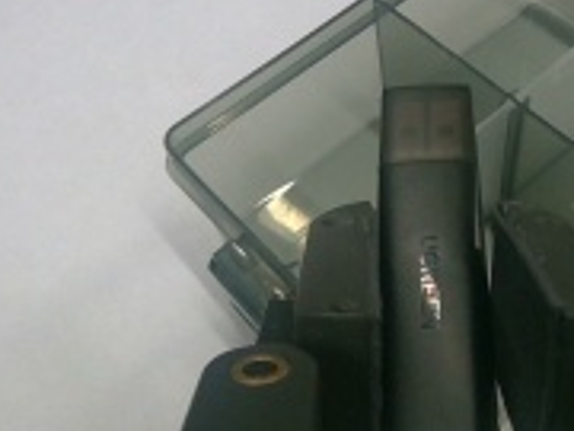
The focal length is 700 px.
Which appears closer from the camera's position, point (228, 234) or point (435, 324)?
point (435, 324)

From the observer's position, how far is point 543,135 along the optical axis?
0.488 ft

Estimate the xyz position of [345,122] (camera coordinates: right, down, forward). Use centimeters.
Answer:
(1.7, -2.6, 20.0)

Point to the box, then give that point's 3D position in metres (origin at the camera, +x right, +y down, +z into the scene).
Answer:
(333, 33), at (0.012, -0.045, 0.176)

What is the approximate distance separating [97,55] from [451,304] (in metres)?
0.18

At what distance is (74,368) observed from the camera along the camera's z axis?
0.18 meters

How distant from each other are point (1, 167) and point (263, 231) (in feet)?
0.29

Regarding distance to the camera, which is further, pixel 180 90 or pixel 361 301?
pixel 180 90

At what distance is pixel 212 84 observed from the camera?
227mm

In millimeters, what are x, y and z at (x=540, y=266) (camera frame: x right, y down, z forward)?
(30, 6, 80)

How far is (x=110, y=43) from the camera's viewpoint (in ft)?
0.81

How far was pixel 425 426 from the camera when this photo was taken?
0.280 feet

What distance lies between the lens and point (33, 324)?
0.634 feet

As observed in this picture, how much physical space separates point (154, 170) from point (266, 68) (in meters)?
0.06

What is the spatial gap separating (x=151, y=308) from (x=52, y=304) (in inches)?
1.10

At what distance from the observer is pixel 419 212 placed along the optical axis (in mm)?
105

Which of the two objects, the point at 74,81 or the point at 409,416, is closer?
the point at 409,416

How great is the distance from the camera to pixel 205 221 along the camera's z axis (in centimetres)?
19.9

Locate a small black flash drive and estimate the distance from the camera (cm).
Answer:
(428, 247), 10.2 cm
